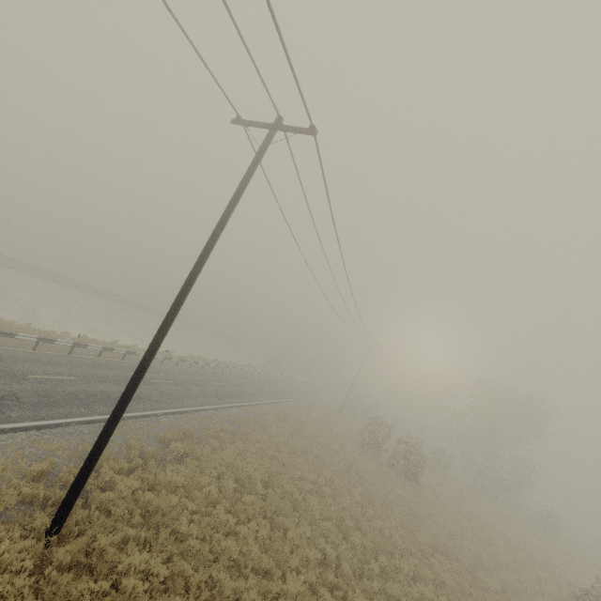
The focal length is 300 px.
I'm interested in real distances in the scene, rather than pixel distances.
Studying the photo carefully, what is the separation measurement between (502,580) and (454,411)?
1178 inches

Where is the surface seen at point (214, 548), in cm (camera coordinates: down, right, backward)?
(753, -260, -911)

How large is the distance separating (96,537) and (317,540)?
7.95 meters

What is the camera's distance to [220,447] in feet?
52.2

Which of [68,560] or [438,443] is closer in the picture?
[68,560]

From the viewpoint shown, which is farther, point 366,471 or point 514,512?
point 514,512

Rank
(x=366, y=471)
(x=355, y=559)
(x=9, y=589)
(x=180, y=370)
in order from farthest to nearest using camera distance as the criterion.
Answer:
(x=180, y=370) → (x=366, y=471) → (x=355, y=559) → (x=9, y=589)

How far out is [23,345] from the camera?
1720 cm

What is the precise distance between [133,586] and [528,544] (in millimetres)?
30401

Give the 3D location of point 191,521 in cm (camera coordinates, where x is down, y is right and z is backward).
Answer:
(743, -367, -1009)

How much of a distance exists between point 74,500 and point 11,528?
1.36m

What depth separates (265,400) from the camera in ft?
101

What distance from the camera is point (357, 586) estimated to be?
33.5ft

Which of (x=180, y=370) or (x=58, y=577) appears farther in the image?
(x=180, y=370)

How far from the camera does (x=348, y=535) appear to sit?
1320 centimetres

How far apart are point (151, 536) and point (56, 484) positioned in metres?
3.26

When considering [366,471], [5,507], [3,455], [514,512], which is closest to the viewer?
[5,507]

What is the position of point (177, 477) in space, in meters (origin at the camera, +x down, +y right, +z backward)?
(6.56, -4.58, -11.14)
